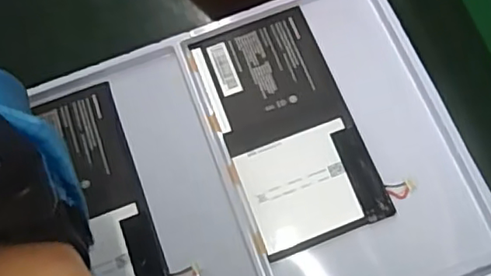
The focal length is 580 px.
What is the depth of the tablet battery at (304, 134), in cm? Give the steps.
Edges: (248, 23), (334, 236)
Physical size ≈ 16.6 cm
Size in the image = √((334 - 248)² + (236 - 23)²) = 230 px
Depth = focal length · physical size / size in the image = 580 · 16.6 / 230 = 41.9 cm
